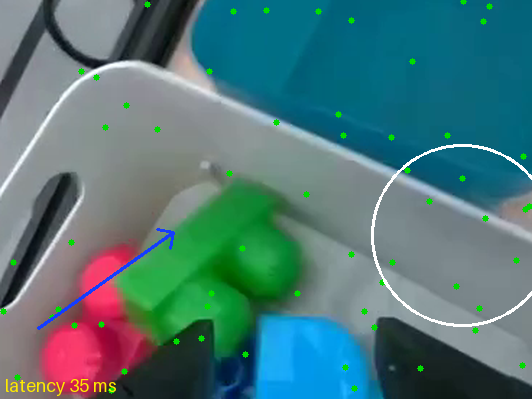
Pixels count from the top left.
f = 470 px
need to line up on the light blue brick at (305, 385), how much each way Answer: Move 0.007 m to the right and 0.031 m down.
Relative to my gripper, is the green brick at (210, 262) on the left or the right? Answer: The green brick at (210, 262)? left.
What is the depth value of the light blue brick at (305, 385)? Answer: 0.141 m from the camera.
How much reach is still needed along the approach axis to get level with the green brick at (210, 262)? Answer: Still 0.052 m.
